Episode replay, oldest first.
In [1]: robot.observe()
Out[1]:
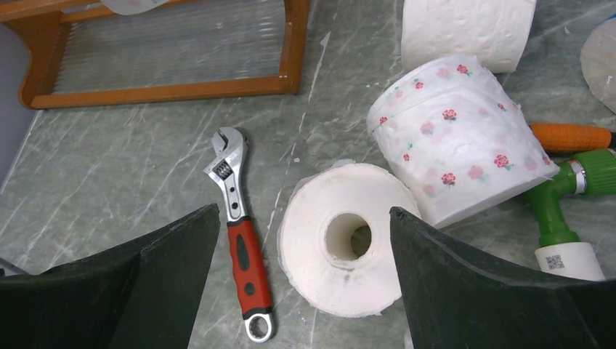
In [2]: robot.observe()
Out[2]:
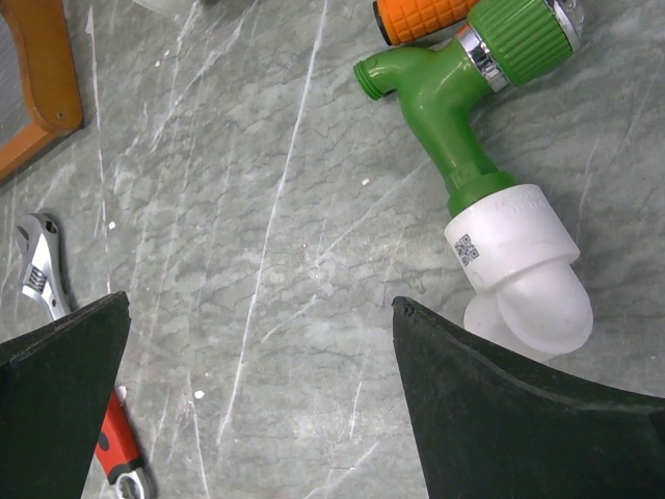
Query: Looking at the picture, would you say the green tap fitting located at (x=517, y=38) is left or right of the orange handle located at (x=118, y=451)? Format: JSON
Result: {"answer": "right"}
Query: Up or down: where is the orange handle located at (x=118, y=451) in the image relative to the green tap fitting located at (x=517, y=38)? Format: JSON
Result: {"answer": "down"}
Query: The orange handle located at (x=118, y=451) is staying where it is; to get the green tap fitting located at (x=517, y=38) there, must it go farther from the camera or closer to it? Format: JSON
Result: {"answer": "farther"}
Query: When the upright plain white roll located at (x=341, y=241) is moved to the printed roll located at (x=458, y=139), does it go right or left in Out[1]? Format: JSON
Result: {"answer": "right"}
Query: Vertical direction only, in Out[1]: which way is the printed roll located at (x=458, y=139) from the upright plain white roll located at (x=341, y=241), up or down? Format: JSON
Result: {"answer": "up"}
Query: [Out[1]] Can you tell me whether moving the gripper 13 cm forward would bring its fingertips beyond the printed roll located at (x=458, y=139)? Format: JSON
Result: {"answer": true}
